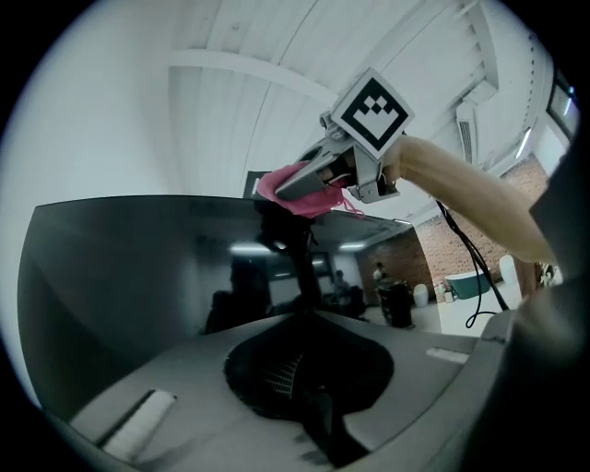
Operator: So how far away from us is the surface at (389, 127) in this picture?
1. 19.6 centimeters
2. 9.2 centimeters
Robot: 2
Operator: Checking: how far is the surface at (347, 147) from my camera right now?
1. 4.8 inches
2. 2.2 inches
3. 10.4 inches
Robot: 1
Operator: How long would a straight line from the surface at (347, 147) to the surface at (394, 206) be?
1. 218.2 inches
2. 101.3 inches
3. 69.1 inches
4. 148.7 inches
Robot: 4
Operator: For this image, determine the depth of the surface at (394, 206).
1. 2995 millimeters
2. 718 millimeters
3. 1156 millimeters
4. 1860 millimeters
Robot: 1
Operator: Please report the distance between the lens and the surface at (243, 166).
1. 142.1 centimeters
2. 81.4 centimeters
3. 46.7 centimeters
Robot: 1
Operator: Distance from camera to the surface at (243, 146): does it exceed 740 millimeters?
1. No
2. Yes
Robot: 2
